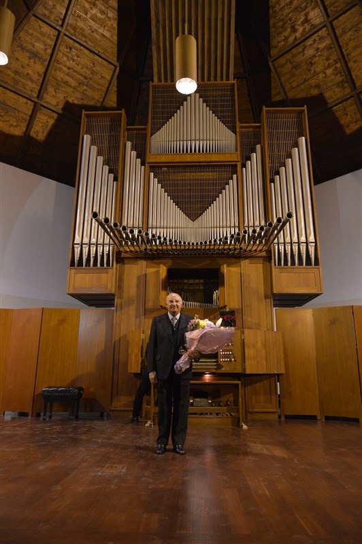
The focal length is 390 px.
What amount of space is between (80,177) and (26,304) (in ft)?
10.2

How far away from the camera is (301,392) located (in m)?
6.61

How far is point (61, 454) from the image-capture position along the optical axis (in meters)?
3.77

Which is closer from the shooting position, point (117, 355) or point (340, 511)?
point (340, 511)

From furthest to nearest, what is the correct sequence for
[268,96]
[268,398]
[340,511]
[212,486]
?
1. [268,96]
2. [268,398]
3. [212,486]
4. [340,511]

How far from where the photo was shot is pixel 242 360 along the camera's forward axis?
6.39 m

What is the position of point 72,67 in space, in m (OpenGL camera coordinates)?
(-2.38, 4.48, -8.61)

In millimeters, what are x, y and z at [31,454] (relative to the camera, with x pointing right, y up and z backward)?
(-1424, -1741, -3748)

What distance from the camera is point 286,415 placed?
663 centimetres

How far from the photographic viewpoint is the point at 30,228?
9.17m

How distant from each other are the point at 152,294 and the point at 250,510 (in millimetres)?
5252

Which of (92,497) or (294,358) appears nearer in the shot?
(92,497)

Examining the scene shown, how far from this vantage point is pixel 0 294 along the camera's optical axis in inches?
333

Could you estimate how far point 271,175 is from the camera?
804 cm

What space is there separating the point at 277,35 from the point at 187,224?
4812 millimetres

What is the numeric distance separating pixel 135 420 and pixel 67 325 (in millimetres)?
2120

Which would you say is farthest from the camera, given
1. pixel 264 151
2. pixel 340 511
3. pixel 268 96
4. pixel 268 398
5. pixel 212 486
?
pixel 268 96

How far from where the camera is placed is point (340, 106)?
28.2 feet

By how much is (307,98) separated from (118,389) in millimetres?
7487

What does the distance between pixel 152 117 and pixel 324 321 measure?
218 inches

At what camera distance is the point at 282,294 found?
284 inches

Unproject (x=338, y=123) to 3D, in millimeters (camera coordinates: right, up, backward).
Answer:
(3533, 3335, -8820)

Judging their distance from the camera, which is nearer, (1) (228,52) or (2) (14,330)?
(2) (14,330)
